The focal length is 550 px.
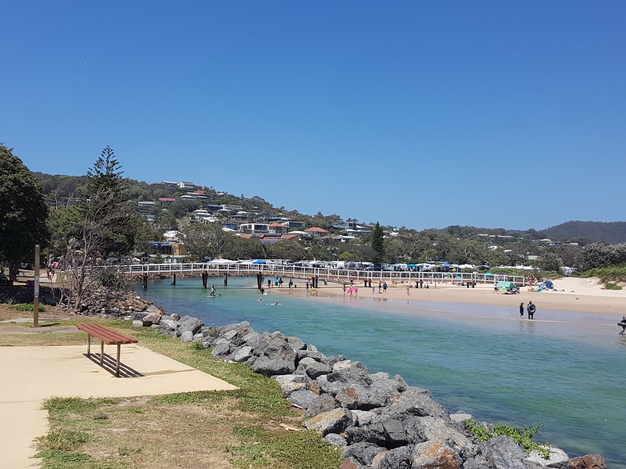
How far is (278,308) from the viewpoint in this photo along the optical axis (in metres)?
38.0

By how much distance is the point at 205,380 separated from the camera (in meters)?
10.3

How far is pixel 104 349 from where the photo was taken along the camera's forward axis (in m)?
12.9

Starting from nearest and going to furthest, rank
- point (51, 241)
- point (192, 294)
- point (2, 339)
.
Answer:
point (2, 339) → point (51, 241) → point (192, 294)

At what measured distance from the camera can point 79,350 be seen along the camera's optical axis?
12425 mm

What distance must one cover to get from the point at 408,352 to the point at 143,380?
40.4 feet

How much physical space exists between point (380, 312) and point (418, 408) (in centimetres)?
2799

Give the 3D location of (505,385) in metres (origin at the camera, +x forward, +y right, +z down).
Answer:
(15.37, 5.37, 4.24)

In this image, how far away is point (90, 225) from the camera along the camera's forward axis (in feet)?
77.8

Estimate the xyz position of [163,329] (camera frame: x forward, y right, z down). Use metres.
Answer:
(17.97, -4.95, 3.13)

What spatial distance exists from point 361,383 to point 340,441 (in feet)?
12.0

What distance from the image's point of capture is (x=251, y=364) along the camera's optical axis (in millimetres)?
12399

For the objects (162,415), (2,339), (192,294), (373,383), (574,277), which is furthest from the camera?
(574,277)

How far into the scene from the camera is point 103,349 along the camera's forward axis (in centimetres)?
1290

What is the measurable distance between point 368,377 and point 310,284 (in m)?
48.6

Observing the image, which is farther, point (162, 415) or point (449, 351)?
point (449, 351)

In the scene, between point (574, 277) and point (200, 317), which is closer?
point (200, 317)

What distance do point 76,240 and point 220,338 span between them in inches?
474

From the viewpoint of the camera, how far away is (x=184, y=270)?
54.6 m

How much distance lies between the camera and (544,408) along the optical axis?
43.3 ft

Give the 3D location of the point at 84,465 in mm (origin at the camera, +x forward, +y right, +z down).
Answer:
(5641, -2372, 2399)

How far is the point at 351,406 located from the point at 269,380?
2.38 m

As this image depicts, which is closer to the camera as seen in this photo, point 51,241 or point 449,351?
point 449,351
